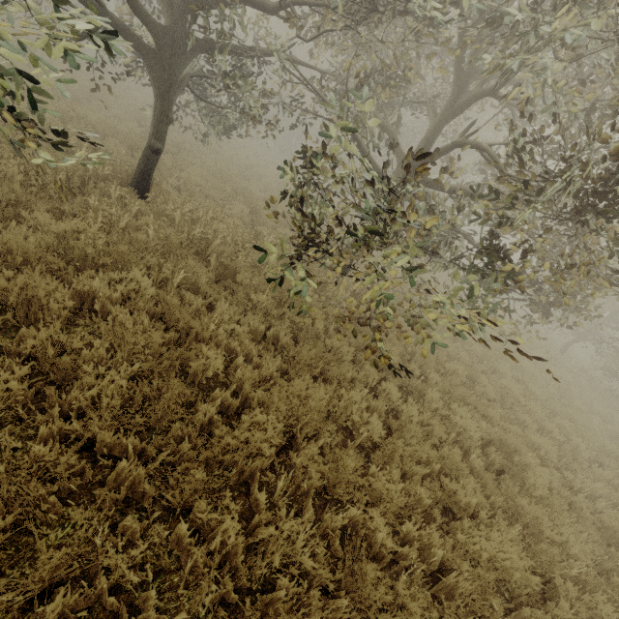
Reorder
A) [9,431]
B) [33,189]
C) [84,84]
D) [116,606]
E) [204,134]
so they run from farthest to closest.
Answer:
[84,84]
[204,134]
[33,189]
[9,431]
[116,606]

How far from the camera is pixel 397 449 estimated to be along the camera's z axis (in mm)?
4453

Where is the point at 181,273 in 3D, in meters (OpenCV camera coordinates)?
(-2.14, -0.61, 5.18)

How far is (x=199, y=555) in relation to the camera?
8.23 feet

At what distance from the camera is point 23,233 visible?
462 centimetres

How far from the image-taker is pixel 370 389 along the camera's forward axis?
6223 mm

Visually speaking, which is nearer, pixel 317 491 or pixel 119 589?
pixel 119 589

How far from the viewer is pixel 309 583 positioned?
2.85 metres

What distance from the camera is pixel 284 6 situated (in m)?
6.04

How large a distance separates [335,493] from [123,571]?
2264mm

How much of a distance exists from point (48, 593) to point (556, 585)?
5779mm

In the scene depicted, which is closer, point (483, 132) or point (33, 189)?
point (33, 189)

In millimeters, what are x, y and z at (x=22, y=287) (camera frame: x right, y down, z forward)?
(-3332, -253, 3596)

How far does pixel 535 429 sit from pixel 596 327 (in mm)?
11041

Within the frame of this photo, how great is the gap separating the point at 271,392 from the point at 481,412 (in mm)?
5026

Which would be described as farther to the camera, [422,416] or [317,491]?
[422,416]

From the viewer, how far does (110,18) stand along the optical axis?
5.82 m

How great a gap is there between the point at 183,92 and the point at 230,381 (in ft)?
35.6

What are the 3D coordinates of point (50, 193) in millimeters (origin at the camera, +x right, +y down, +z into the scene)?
(-4921, -2198, 5887)

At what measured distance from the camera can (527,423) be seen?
750cm

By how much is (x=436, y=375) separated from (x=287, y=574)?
5.40 meters

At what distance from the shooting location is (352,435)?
16.1ft

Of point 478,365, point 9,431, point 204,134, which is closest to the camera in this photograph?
point 9,431
